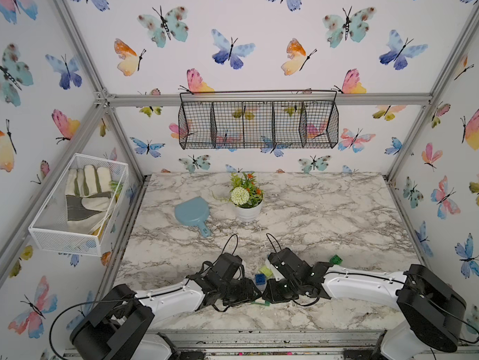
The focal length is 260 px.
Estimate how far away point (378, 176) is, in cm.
124.7
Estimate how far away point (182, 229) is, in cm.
105.8
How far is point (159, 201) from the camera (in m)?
1.15
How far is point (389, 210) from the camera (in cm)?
111.9
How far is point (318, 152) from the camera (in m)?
1.18
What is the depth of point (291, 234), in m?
1.04
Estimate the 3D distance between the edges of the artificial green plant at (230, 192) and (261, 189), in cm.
13.6
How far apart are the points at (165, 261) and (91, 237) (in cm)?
37.7
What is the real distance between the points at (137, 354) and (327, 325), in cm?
56.7
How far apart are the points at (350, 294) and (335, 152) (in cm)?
75.9
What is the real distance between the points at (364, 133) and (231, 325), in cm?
90.1
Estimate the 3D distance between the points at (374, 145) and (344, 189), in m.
0.22
